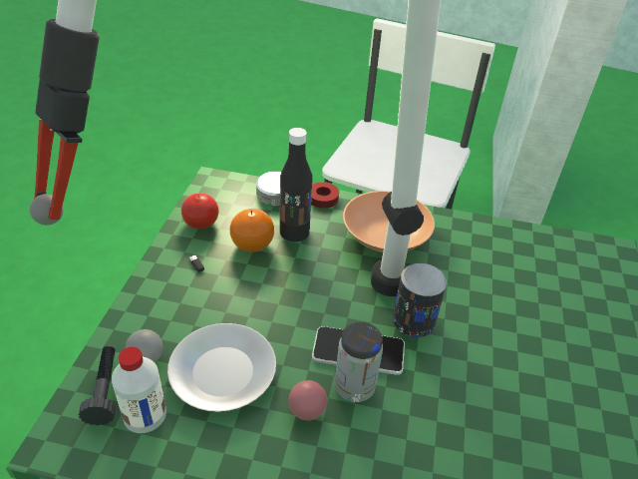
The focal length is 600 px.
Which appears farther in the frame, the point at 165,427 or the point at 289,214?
the point at 289,214

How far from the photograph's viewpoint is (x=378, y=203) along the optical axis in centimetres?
124.6

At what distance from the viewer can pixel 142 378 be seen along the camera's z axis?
79.5 centimetres

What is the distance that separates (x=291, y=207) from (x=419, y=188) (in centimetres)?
97.0

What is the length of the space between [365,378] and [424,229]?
1.373ft

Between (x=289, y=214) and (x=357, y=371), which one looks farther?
(x=289, y=214)

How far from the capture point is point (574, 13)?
192.8cm

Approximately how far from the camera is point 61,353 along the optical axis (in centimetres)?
198.7

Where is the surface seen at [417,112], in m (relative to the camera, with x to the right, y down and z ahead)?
(0.138, -0.179, 0.843)

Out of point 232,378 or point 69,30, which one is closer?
point 69,30

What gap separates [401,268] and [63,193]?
563mm

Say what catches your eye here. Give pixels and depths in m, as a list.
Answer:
- plate (221, 367): 0.943 m
- ball (42, 210): 0.806 m
- bolt (99, 404): 0.837 m
- bottle (139, 391): 0.795 m

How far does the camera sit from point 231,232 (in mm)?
1117

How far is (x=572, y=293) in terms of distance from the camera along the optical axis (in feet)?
3.643

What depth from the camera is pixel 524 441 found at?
87.8cm

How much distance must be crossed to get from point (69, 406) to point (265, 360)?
296 millimetres

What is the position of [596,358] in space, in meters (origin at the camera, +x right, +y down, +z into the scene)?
(0.463, 0.199, 0.999)

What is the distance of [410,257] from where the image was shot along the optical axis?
116.1 cm
